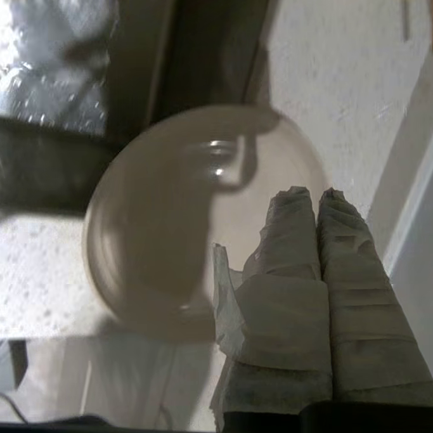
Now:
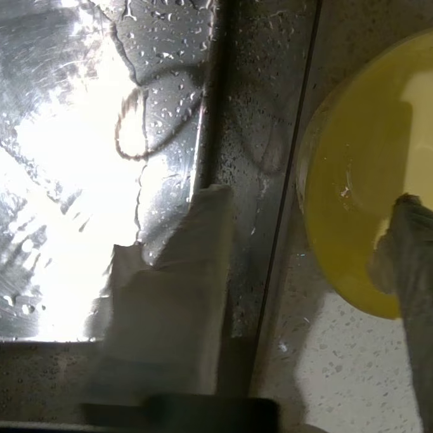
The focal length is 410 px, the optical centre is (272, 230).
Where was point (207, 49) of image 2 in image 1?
out of view
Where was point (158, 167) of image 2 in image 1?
out of view
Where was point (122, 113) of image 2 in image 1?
out of view
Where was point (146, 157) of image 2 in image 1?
out of view
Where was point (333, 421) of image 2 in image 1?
[300, 122]
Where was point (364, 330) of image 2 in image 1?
[327, 49]
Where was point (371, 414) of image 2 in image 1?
[325, 126]
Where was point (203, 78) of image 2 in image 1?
out of view
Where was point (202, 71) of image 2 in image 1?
out of view
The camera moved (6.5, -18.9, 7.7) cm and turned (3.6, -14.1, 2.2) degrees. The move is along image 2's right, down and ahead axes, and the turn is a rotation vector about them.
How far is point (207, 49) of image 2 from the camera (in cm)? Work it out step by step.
In image 1: out of view, so can't triangulate
Estimated depth ≈ 36.9 cm
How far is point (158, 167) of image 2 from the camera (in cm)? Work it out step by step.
In image 1: out of view, so can't triangulate
Estimated depth ≈ 38.6 cm
